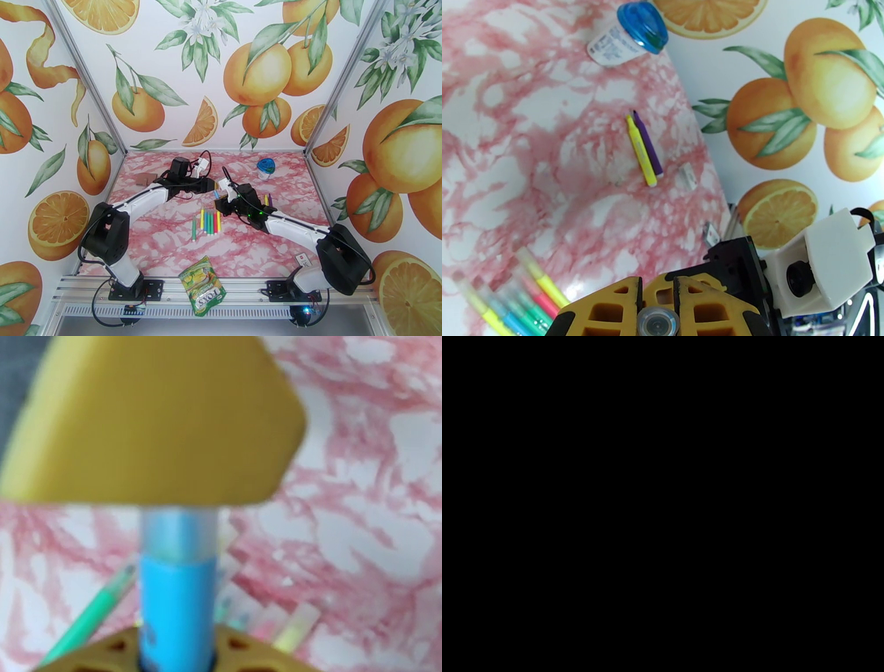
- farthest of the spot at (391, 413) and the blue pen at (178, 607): The spot at (391, 413)
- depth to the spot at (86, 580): 262 mm
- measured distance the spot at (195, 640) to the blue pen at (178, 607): 8 mm
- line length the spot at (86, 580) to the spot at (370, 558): 204 mm
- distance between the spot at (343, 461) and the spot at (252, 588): 110 mm
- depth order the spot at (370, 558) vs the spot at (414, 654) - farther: The spot at (370, 558)
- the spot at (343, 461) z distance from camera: 255 mm
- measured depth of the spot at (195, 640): 66 mm
